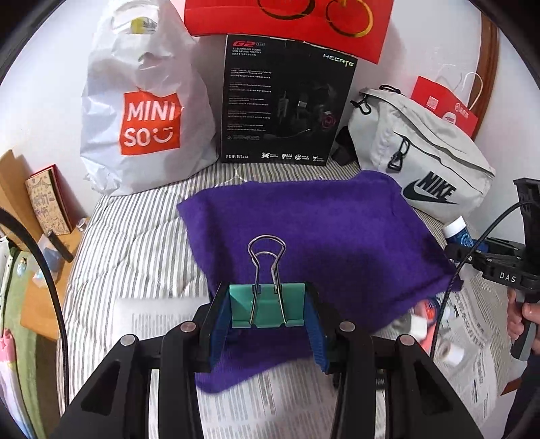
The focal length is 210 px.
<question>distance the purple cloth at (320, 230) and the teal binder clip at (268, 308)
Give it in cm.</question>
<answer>The real-world distance between the purple cloth at (320, 230) and the teal binder clip at (268, 308) is approximately 18.9cm.</answer>
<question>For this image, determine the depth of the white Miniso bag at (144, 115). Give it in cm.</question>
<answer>The camera is separated from the white Miniso bag at (144, 115) by 18.9cm.</answer>
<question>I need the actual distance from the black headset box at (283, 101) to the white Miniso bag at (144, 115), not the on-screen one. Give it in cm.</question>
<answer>The distance of the black headset box at (283, 101) from the white Miniso bag at (144, 115) is about 20.9cm.</answer>
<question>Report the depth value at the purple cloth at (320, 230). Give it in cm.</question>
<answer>The depth of the purple cloth at (320, 230) is 27.6cm.</answer>
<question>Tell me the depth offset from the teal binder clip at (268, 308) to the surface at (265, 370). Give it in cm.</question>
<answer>Subtracting the depth of the teal binder clip at (268, 308) from that of the surface at (265, 370) gives 5.5cm.</answer>
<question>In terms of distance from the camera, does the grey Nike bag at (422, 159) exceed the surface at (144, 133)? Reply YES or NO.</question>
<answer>YES</answer>
